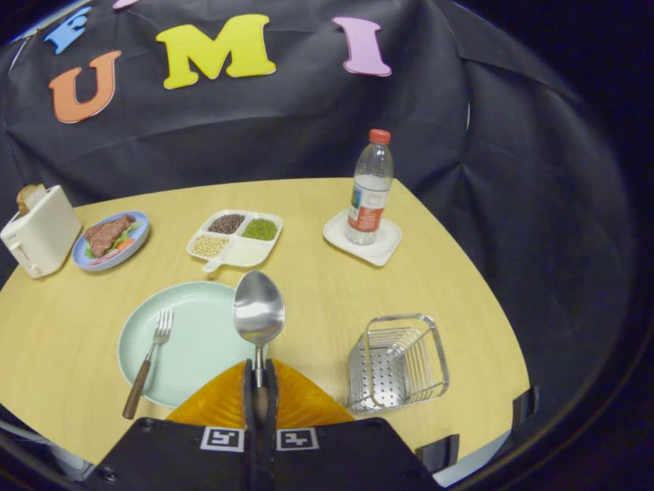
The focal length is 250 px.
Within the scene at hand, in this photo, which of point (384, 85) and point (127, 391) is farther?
point (384, 85)

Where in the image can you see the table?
(54, 334)

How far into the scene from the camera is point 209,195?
2.006ft

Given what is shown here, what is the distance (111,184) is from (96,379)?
81.5 cm

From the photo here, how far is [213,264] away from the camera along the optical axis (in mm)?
374

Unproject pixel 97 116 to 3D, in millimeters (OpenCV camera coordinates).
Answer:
(-709, -531, 429)

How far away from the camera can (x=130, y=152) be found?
582 mm

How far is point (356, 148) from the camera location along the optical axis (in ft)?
2.690

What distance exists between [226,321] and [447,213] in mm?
1006

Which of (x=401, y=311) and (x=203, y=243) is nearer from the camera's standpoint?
(x=401, y=311)

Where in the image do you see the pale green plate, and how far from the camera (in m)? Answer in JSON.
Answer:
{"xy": [200, 342], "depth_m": 0.267}

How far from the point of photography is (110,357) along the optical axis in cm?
20.6

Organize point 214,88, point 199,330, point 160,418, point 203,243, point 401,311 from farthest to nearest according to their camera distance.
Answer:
point 214,88
point 203,243
point 401,311
point 199,330
point 160,418

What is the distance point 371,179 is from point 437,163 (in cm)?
66.2

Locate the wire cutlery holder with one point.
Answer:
(398, 361)

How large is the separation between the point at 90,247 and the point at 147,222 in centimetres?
15.1

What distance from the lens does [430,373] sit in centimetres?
26.2

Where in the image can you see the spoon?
(259, 311)

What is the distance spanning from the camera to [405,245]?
476 mm

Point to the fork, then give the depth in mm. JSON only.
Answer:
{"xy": [148, 361], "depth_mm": 204}

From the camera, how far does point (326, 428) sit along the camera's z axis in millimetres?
61

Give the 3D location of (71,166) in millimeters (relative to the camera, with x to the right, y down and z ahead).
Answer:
(-906, -373, 483)
